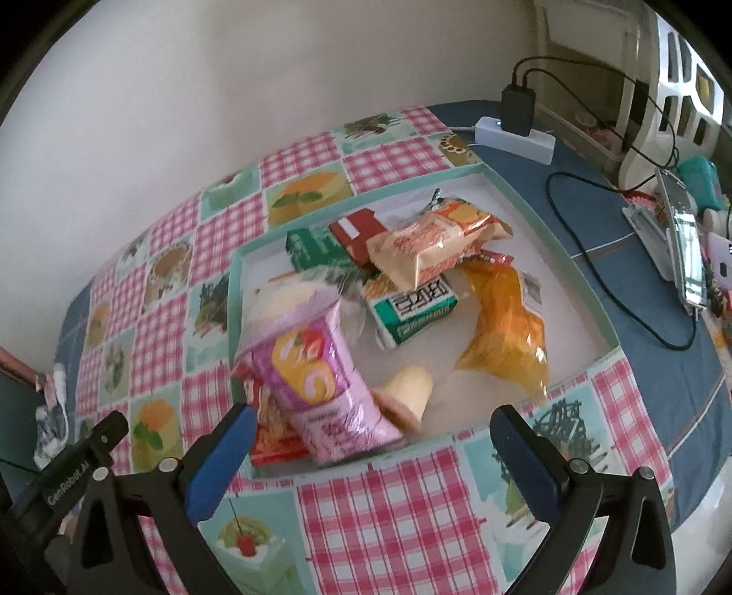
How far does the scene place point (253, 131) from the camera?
1.183 feet

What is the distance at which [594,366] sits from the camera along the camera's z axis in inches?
6.63

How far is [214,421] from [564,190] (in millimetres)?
450

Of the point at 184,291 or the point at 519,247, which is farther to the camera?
the point at 184,291

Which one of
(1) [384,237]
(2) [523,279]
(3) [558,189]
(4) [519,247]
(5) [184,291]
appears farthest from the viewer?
(5) [184,291]

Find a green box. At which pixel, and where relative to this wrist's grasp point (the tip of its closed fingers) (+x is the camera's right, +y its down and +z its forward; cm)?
(412,309), offset (2.7, -4.5, 6.1)

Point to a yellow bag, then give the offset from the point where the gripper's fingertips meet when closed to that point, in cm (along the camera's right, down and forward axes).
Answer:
[508,330], offset (7.4, -3.2, 1.2)

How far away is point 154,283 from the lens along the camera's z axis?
0.34 metres

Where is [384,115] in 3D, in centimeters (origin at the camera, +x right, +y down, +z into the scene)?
(2.1, -34.0, 37.0)

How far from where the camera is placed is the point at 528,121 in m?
0.24

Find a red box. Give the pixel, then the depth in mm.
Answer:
(357, 229), 239 mm

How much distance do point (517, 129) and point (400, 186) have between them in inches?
7.69

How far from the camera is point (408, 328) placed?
19.3 centimetres

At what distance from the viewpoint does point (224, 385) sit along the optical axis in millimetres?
233

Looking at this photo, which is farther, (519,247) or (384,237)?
(519,247)

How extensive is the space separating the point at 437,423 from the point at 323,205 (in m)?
0.26

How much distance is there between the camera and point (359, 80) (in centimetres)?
33.0

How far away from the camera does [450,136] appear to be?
0.32 metres

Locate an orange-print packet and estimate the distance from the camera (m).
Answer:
(426,247), 0.167 m

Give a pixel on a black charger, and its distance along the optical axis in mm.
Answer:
(518, 108), 234 mm

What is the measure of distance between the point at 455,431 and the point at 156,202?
610mm

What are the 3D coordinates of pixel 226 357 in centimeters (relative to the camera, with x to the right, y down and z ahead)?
(-14.0, 3.3, 24.6)

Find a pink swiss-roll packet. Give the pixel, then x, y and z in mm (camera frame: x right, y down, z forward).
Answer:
(316, 380), at (-26, 28, 133)
